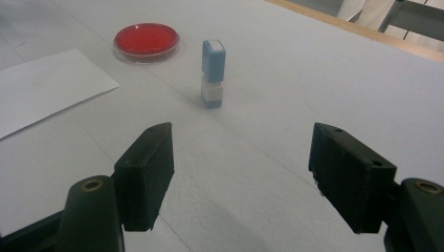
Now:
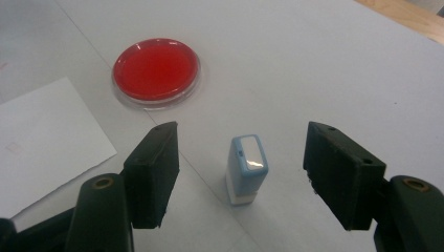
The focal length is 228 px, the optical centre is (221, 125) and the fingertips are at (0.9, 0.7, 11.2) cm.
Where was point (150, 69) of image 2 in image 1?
[141, 39]
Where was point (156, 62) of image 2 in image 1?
[146, 35]
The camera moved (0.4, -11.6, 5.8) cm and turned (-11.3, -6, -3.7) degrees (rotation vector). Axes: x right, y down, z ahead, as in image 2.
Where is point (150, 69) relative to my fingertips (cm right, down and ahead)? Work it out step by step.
Match in image 1: (141, 39)
Lens distortion: small
Without the rotation = (141, 39) rotated by (11.3, 6, 3.7) degrees = (168, -18)
Shift in y = -18 - 69 = -87 px
Pixels from centre = -18 - 125 = -143 px
Depth = (focal length * move down - pixels from centre * move ahead) / shift = (228 * (-11.6) - (-143) * 5.8) / (-87) = (-2644.8 - (-829.4)) / (-87) = -1815.4 / (-87) = 20.9 cm
Right of the camera = (x - centre x) * depth / focal length = (150 - 221) * 20.9 / 228 = -6.5 cm
Down from the camera = (y - centre y) * depth / focal length = (69 - 125) * 20.9 / 228 = -5.1 cm
Offset = (right, down, depth) - fingertips = (-6.5, -5.1, 20.9) - (0.9, 0.7, 11.2) = (-7.4, -5.8, 9.7) cm
Between the fingers? no
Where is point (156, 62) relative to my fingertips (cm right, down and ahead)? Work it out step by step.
Match in image 1: (146, 35)
Lens distortion: small
Without the rotation = (146, 35) rotated by (11.3, 6, 3.7) degrees = (173, -23)
Shift in y = -23 - 62 = -85 px
Pixels from centre = -23 - 125 = -148 px
Depth = (focal length * move down - pixels from centre * move ahead) / shift = (228 * (-11.6) - (-148) * 5.8) / (-85) = (-2644.8 - (-858.4)) / (-85) = -1786.4 / (-85) = 21.0 cm
Right of the camera = (x - centre x) * depth / focal length = (156 - 221) * 21.0 / 228 = -6.0 cm
Down from the camera = (y - centre y) * depth / focal length = (62 - 125) * 21.0 / 228 = -5.8 cm
Offset = (right, down, depth) - fingertips = (-6.0, -5.8, 21.0) - (0.9, 0.7, 11.2) = (-6.9, -6.5, 9.8) cm
Between the fingers? no
